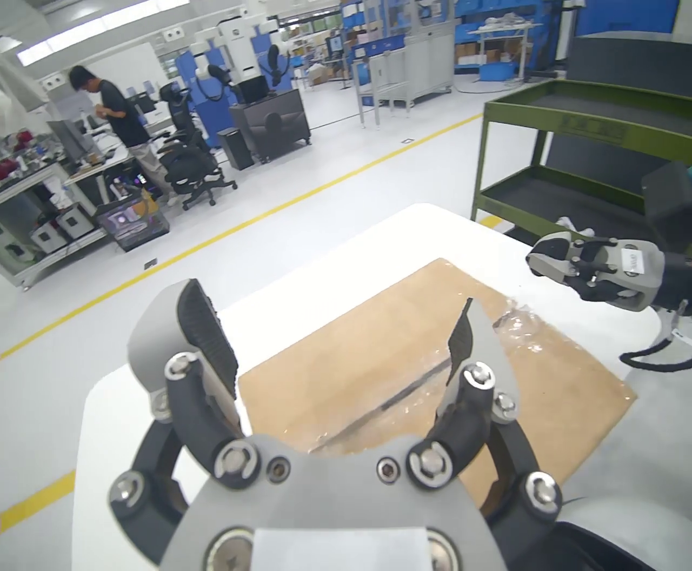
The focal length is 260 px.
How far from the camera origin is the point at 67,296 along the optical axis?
210.5cm

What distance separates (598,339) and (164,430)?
564 mm

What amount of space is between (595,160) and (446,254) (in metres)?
0.859

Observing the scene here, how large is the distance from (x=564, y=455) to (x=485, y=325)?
17.4cm

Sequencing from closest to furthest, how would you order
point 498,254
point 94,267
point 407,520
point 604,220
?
point 407,520 → point 498,254 → point 604,220 → point 94,267

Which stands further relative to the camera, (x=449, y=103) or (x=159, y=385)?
(x=449, y=103)

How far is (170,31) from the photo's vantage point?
4002 mm

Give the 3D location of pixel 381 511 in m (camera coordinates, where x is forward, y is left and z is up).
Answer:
(0.052, -0.009, -0.046)

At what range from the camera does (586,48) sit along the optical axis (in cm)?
83.9

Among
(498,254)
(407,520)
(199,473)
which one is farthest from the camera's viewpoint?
(498,254)

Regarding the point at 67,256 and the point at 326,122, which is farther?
the point at 326,122

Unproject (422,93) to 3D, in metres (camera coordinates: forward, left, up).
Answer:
(3.521, -1.208, 2.753)

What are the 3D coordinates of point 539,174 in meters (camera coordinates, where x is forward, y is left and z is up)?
(1.035, -0.850, 0.475)

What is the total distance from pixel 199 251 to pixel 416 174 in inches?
76.74

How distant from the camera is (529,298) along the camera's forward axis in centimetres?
46.7

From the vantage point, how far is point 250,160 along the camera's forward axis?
327.7 cm

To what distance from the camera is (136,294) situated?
1.873 m

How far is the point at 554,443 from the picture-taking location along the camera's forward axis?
0.616 feet

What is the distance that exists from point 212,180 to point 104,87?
4.116 ft

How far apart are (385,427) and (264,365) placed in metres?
0.152

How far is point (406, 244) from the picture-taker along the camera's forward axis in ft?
2.136

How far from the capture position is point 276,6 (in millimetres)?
4622

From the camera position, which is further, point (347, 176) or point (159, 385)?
point (347, 176)
